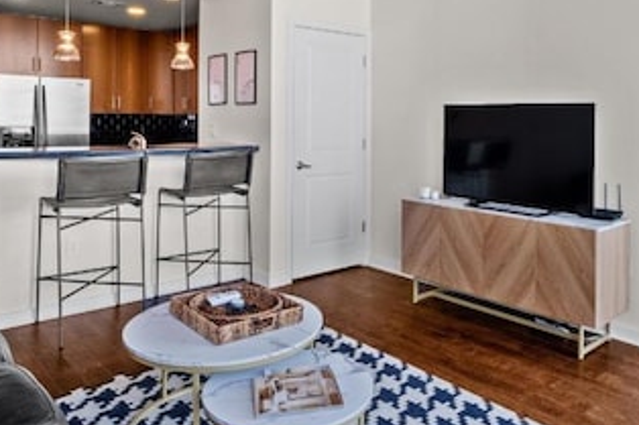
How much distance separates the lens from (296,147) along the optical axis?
186 inches

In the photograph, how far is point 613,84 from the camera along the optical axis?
3335mm

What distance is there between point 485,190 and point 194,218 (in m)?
2.15

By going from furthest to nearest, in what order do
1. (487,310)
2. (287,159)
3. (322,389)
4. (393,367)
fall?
1. (287,159)
2. (487,310)
3. (393,367)
4. (322,389)

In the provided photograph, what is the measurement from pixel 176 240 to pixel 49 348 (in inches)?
47.5

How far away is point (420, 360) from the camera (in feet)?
10.7

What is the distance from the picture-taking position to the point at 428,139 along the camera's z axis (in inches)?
181

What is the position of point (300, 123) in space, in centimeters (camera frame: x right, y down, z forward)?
(-14, -72, 471)

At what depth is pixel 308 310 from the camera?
102 inches

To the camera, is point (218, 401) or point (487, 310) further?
point (487, 310)

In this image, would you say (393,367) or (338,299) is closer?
(393,367)

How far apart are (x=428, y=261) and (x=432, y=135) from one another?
106 centimetres

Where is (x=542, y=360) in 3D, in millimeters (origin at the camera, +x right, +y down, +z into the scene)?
(1205, 783, 3239)

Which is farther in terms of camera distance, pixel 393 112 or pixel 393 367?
pixel 393 112

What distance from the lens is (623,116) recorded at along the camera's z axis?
3307 mm

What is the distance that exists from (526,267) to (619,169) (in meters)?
0.81

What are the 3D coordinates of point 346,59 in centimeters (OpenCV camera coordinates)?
(24, -129, 489)

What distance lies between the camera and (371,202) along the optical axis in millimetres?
5193

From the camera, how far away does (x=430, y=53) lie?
14.7ft

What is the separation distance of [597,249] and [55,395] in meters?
2.72

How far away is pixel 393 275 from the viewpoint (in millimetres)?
4954

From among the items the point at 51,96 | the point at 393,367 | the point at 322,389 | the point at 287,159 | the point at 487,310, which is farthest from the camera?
the point at 51,96

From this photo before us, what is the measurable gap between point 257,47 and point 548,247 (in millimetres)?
2669
